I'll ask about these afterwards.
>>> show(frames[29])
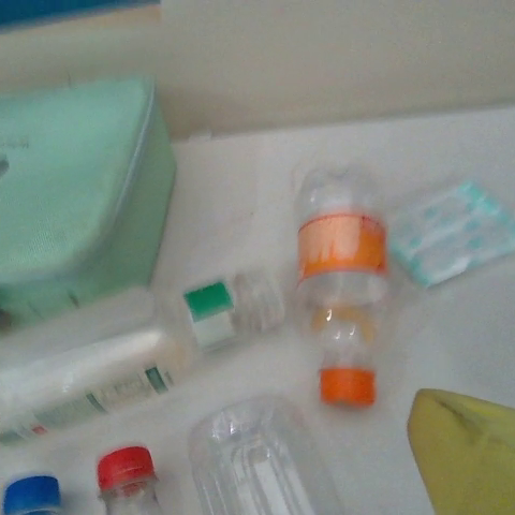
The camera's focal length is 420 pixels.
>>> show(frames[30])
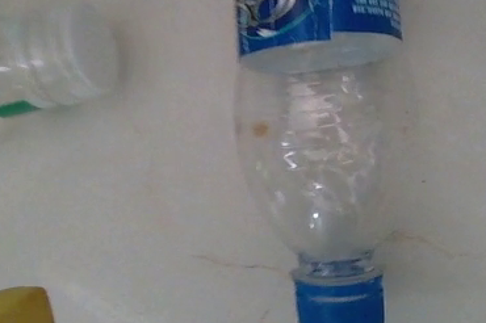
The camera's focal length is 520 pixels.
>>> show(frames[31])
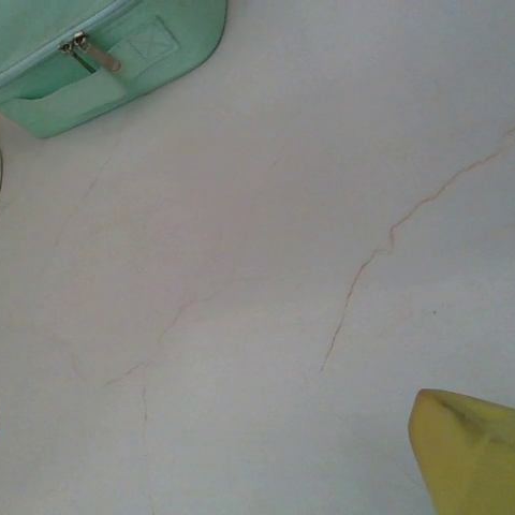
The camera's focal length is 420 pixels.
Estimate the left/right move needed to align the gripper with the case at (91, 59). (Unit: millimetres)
Looks like 89 mm to the left.
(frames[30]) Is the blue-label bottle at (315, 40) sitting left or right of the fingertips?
It's right for the blue-label bottle at (315, 40).
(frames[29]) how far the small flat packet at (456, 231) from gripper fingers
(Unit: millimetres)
Looks like 295 mm.
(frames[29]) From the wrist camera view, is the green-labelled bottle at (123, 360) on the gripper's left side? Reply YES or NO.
YES
